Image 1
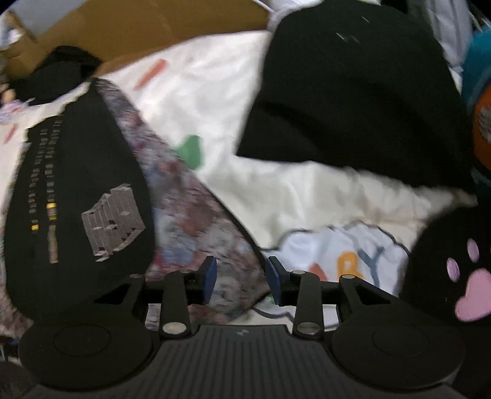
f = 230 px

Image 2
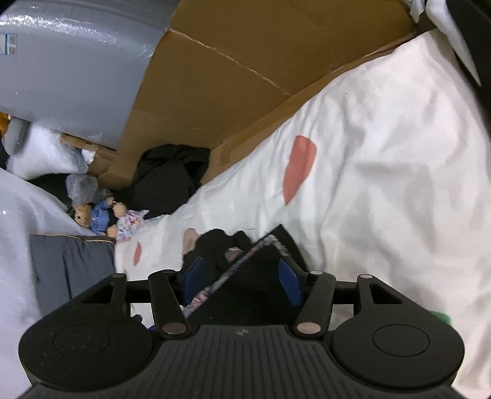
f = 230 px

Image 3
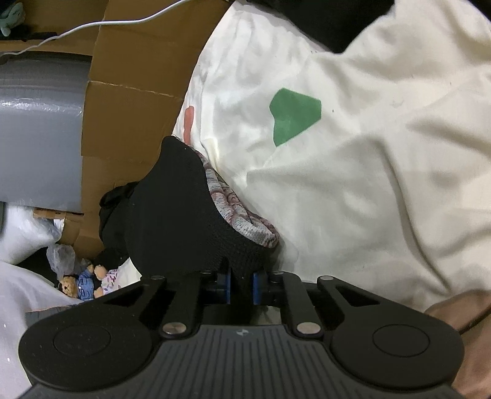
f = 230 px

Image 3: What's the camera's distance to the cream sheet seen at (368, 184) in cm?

10.0

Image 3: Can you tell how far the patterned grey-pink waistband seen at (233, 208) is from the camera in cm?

15.5

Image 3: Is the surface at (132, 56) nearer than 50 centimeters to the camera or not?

Yes

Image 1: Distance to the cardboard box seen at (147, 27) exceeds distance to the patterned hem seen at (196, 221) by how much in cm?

14.1

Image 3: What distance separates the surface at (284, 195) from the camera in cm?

15.3

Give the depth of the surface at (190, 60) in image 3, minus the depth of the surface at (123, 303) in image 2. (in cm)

28.7

